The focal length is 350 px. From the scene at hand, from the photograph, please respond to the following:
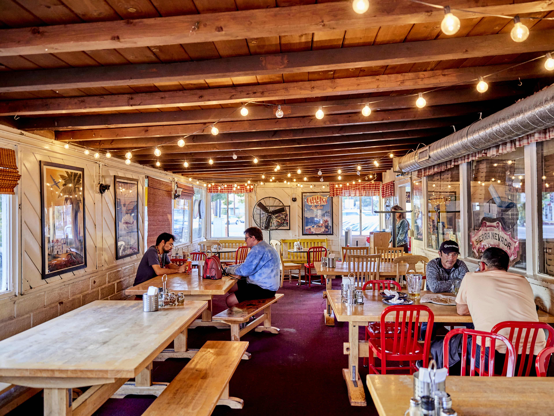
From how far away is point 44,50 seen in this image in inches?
91.0

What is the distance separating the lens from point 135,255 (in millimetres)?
7051

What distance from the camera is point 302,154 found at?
667cm

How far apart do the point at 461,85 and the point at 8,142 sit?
5.01m

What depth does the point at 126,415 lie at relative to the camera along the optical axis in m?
2.96

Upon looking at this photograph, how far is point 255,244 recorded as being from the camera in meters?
4.88

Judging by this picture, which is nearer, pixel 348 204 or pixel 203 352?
pixel 203 352

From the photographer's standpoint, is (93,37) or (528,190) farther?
(528,190)

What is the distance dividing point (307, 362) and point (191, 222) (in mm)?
7209

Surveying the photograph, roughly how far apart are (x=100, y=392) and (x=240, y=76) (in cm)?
260

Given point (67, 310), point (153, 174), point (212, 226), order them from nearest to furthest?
point (67, 310) → point (153, 174) → point (212, 226)

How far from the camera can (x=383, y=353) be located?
2936 millimetres

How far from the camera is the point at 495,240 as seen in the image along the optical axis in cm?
430

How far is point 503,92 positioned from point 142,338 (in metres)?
4.11

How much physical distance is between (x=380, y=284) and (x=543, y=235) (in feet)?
6.98

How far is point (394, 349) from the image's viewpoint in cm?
299

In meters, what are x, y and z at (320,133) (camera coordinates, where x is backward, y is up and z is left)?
(-5.10, 1.08, -0.63)

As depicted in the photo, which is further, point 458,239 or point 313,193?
point 313,193

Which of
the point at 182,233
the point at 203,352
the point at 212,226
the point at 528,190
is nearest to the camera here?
the point at 203,352

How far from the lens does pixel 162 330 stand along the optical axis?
2539 millimetres

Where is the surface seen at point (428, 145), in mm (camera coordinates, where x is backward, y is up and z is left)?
(-5250, 936, -2275)

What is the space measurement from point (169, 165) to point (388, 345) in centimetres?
630

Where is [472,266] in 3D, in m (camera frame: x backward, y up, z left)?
(-4.82, -0.81, -2.70)
